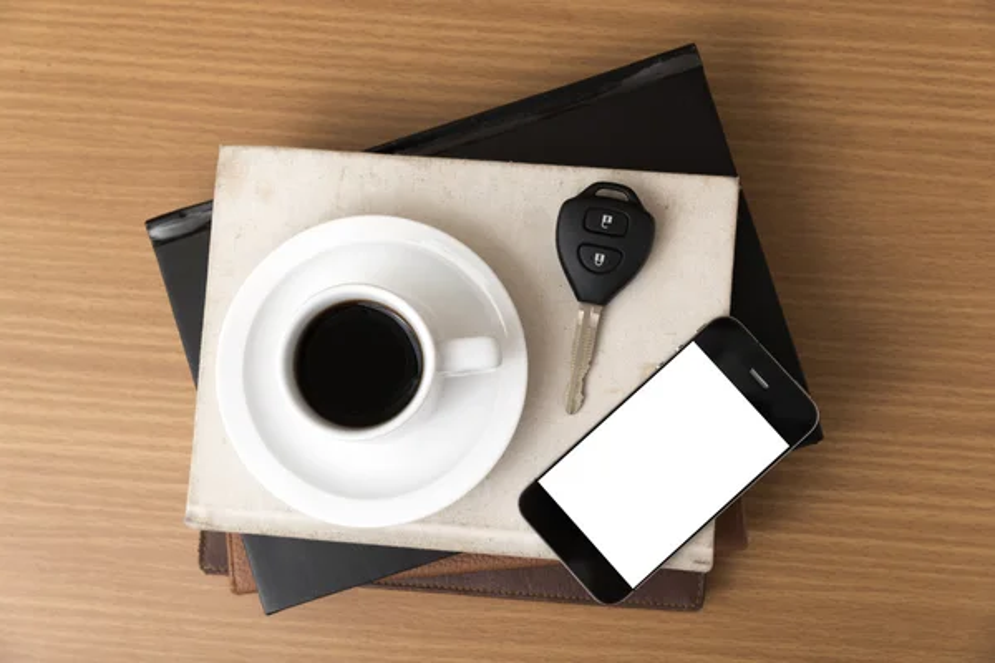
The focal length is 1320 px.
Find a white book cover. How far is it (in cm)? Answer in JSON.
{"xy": [534, 287], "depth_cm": 51.7}
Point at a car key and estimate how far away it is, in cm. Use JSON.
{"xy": [599, 262], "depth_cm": 50.7}
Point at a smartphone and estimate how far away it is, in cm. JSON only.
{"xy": [669, 458], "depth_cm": 52.7}
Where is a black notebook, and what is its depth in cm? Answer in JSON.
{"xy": [514, 131], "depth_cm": 55.5}
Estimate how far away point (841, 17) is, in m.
0.585
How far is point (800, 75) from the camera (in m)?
0.587
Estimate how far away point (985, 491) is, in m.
0.587
